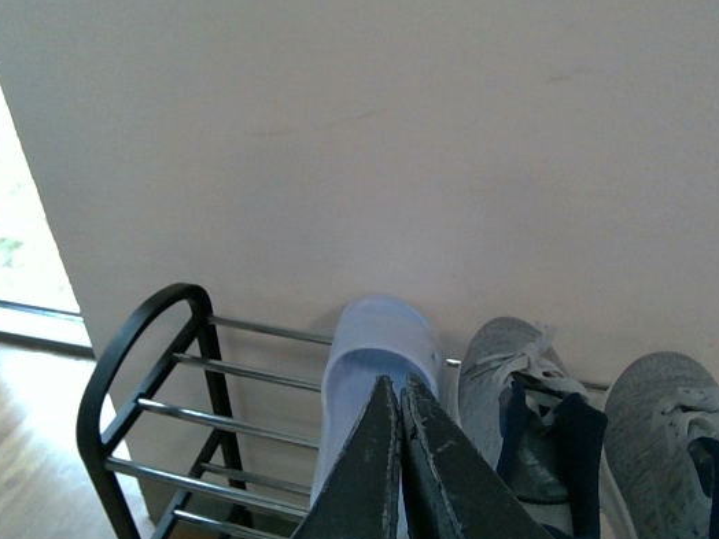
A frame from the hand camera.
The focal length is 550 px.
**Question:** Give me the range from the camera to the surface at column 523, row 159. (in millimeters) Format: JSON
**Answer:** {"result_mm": 427}

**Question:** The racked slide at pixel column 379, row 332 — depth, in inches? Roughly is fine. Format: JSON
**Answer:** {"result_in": 17}

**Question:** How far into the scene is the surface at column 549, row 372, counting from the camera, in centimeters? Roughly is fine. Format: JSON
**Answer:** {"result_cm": 36}

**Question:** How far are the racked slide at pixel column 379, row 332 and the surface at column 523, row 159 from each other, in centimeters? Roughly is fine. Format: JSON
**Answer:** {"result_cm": 18}

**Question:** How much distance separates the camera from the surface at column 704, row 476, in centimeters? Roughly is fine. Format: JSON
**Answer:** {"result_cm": 29}

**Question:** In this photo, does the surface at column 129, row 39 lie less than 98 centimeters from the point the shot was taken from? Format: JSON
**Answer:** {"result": true}

